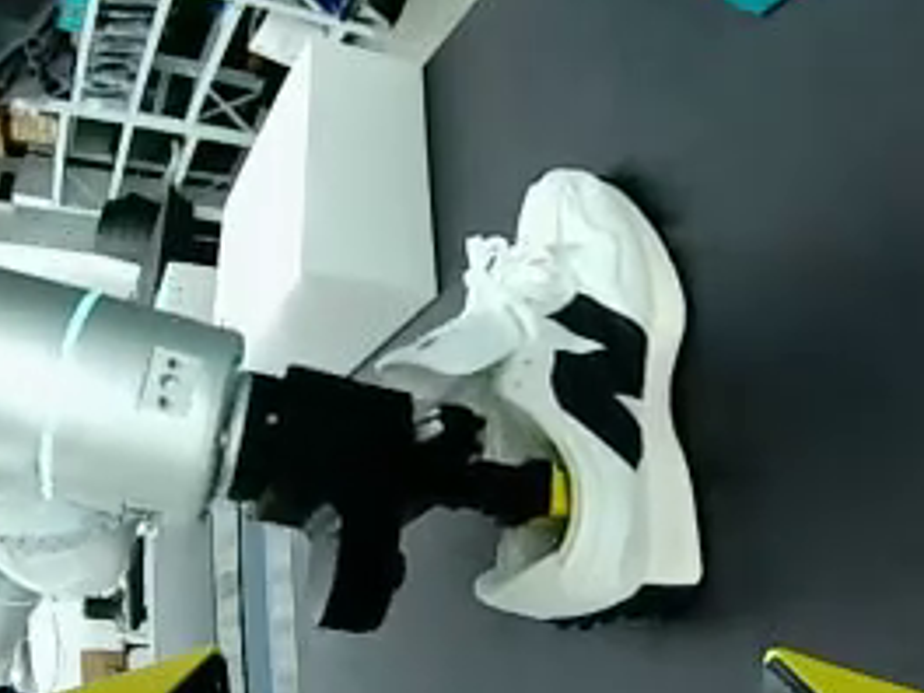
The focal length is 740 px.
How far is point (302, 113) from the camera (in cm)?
69.0
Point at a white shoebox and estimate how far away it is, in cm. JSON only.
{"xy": [323, 236], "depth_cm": 64.7}
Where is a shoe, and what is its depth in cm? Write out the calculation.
Position in the image: (565, 341)
Opposite edges: (489, 239), (648, 590)
Apparent size = √((648 - 489)² + (590 - 239)²) = 385 px
Physical size ≈ 22.8 cm
Depth = focal length · physical size / apparent size = 740 · 22.8 / 385 = 43.8 cm
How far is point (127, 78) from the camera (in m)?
3.403
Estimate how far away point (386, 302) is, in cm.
70.3
